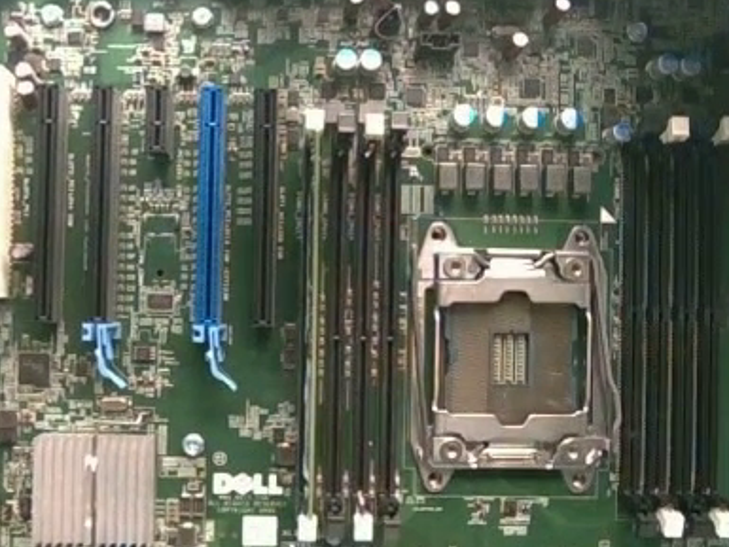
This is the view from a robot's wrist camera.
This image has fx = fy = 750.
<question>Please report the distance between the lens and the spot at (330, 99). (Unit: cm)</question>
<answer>29.3 centimeters</answer>
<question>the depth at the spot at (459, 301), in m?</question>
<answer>0.287 meters</answer>
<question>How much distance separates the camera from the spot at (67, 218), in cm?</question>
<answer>27.9 centimeters</answer>
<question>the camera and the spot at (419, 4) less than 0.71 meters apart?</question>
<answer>Yes</answer>
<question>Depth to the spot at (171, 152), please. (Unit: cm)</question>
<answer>28.0 centimeters</answer>
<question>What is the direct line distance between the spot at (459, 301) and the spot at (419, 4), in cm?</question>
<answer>11.7 centimeters</answer>
